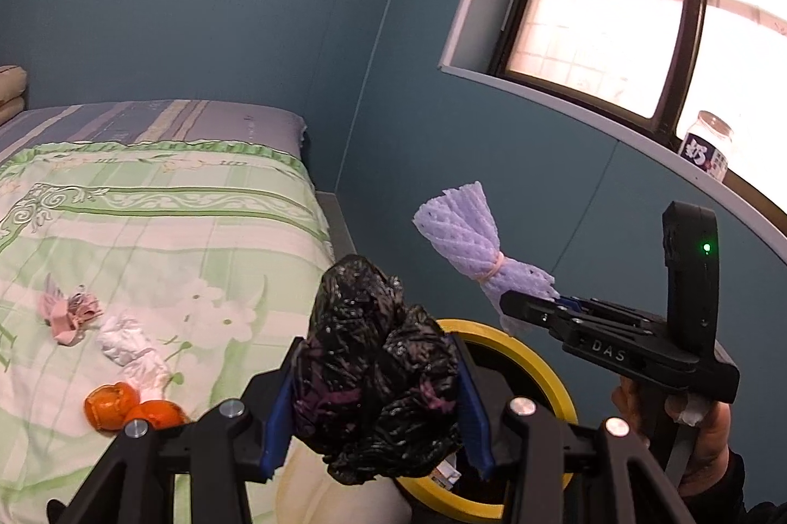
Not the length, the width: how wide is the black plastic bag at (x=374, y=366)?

Probably around 48 millimeters.

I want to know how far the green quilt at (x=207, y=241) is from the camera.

Close to 467 millimeters.

